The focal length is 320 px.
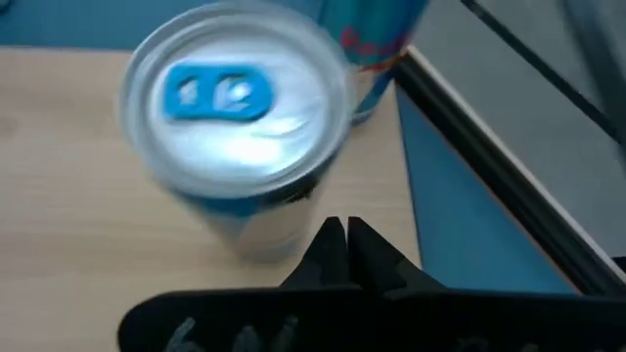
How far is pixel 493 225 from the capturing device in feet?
0.834

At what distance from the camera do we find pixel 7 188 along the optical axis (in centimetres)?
19.3

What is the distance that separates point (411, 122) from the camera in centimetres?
27.8

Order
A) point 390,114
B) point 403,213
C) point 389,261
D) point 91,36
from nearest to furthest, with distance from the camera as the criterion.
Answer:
point 389,261
point 403,213
point 390,114
point 91,36

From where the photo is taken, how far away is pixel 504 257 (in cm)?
24.3

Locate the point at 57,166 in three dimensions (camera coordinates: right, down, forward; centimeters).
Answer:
(-16.6, -0.7, 20.1)

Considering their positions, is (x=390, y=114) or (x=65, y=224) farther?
(x=390, y=114)

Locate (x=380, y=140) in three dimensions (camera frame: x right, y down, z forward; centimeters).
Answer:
(4.8, -2.8, 23.6)

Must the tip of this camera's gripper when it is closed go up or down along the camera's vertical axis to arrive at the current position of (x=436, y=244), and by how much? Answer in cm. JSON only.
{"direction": "down", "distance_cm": 3.3}

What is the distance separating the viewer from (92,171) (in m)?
0.202

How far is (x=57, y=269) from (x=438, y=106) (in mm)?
296

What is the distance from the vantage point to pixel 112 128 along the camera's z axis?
0.214m

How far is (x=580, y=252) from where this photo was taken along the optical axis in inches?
9.51

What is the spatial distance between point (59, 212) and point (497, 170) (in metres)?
0.317

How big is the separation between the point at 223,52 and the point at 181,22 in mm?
14

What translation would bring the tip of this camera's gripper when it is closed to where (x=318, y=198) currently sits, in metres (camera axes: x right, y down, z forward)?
(-0.009, -0.004, 0.102)

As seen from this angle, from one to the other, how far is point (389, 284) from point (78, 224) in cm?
20.2

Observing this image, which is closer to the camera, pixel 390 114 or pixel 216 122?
pixel 216 122

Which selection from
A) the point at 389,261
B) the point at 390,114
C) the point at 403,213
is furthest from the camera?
the point at 390,114

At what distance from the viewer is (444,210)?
0.254 meters

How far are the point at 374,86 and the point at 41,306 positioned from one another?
8.90 inches

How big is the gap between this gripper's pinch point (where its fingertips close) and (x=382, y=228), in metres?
0.105

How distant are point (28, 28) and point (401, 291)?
37.4 centimetres

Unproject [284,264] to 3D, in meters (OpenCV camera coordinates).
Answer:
(-0.019, 0.053, 0.194)

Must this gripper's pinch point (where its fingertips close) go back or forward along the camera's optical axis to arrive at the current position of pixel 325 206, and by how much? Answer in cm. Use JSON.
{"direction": "forward", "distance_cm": 10.0}

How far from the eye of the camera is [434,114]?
27.9cm

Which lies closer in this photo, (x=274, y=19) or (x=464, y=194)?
(x=274, y=19)
